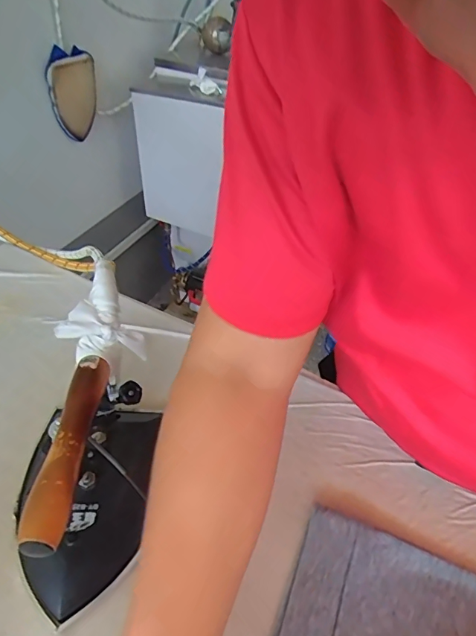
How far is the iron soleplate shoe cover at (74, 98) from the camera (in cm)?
98.3
